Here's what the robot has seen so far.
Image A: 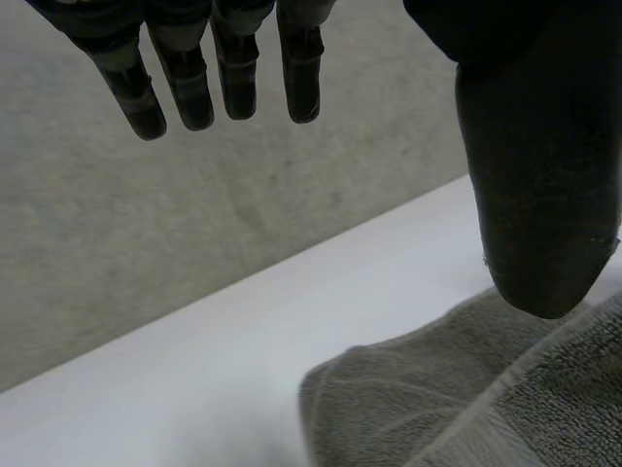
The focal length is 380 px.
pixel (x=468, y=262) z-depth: 54 cm
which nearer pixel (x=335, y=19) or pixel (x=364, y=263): Pixel (x=364, y=263)
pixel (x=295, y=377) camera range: 41 cm
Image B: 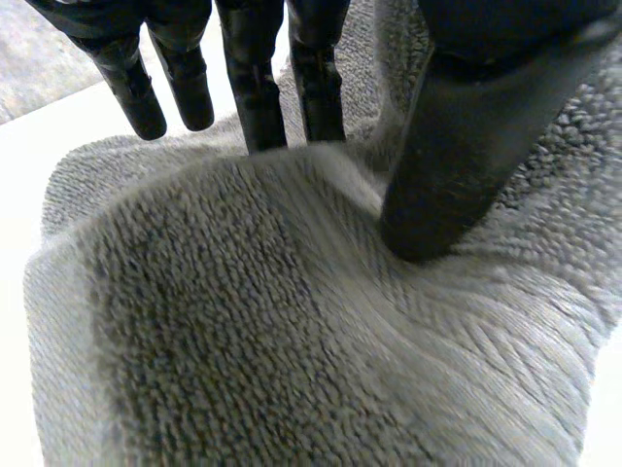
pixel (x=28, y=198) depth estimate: 33 cm
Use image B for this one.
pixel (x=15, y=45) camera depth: 49 cm
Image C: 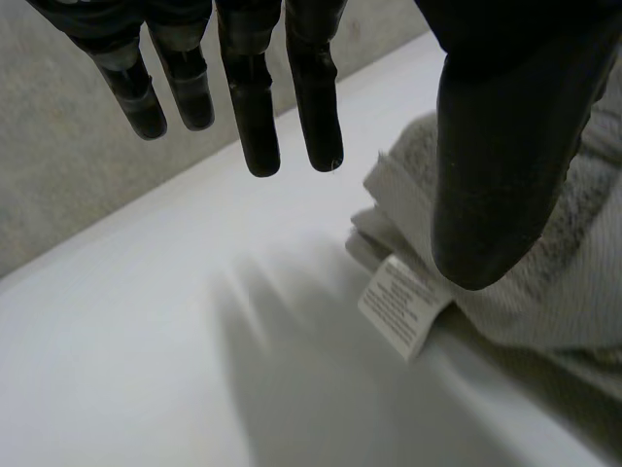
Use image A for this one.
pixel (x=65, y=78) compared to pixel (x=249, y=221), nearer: Pixel (x=65, y=78)
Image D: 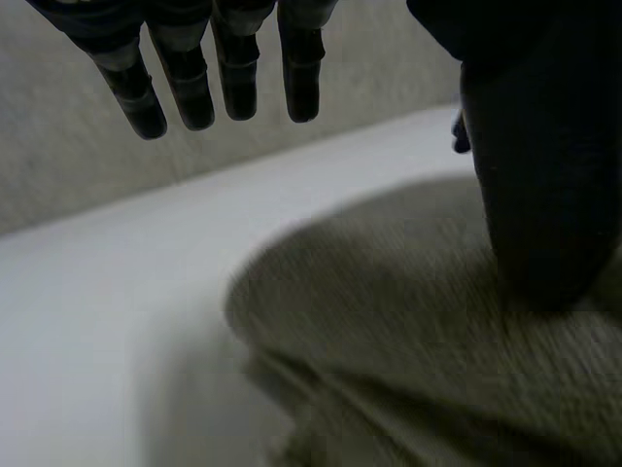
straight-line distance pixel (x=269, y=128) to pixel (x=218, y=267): 44 cm
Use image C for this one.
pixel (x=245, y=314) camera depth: 32 cm
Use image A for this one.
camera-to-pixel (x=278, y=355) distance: 46 cm
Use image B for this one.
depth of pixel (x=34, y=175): 36 cm
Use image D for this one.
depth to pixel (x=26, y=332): 36 cm
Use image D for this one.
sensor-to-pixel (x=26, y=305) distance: 40 cm
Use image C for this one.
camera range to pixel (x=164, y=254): 45 cm
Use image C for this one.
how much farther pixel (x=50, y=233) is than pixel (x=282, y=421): 39 cm
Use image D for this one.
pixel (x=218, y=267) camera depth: 39 cm
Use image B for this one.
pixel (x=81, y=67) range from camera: 56 cm
